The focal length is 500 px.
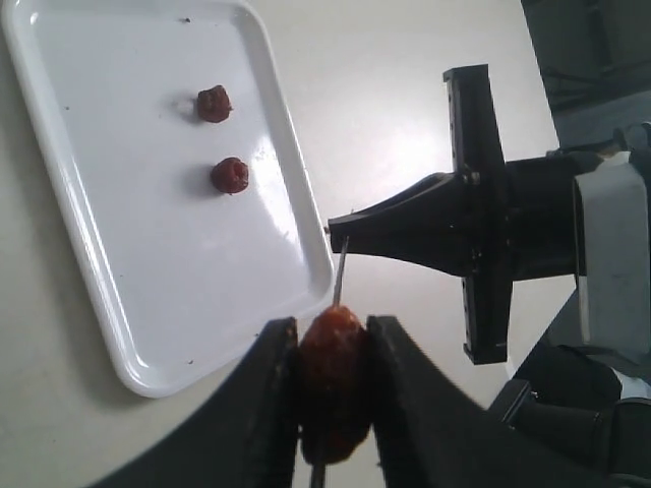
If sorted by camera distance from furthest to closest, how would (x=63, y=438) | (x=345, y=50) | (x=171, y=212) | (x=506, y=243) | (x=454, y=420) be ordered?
1. (x=345, y=50)
2. (x=171, y=212)
3. (x=63, y=438)
4. (x=506, y=243)
5. (x=454, y=420)

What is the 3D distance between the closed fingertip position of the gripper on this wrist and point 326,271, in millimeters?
313

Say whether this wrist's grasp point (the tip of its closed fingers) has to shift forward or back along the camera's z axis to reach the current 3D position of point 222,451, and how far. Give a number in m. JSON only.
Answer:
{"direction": "back", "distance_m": 0.053}

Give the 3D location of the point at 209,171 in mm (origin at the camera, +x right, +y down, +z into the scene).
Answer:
(-84, -36, 367)

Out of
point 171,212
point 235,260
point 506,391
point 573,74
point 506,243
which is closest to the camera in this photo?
point 506,243

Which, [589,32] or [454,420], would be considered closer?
[454,420]

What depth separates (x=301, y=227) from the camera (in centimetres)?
42.4

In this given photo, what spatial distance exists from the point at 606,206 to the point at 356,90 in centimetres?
34.4

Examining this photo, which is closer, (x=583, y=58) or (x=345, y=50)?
(x=345, y=50)

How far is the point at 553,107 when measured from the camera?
89.28 inches

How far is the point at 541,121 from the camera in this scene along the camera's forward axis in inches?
33.44

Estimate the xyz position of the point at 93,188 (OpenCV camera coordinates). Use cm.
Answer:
(-14.0, -2.0, 30.6)

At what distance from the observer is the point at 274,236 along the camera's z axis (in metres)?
0.402

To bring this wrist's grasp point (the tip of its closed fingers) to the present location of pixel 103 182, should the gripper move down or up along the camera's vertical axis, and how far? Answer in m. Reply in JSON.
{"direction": "up", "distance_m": 0.056}

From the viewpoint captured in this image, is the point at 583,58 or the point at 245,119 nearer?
the point at 245,119

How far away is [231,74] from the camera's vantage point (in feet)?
1.295

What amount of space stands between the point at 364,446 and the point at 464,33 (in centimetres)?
54.8

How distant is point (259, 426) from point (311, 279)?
348mm

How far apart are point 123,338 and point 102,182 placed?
96 mm

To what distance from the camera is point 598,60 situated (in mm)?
2502

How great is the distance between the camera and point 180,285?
0.338 metres

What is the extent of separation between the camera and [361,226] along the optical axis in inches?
9.40

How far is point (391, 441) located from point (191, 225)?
0.284 m

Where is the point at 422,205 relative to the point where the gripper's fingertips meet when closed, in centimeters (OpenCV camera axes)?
(4.4, -3.9, 11.5)

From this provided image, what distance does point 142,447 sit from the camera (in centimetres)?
30.8

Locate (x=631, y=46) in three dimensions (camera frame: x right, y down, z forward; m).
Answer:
(1.467, -0.836, 2.417)

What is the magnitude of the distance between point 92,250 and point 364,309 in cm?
25.5
